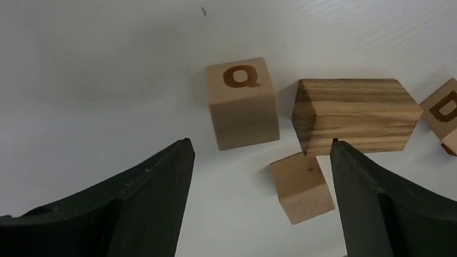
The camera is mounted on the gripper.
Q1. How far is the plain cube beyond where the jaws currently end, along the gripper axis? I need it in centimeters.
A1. 0.7 cm

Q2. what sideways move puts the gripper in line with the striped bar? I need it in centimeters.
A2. right by 4.7 cm

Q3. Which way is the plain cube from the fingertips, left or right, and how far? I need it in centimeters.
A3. right by 2.3 cm

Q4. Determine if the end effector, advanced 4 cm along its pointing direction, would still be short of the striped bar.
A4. no

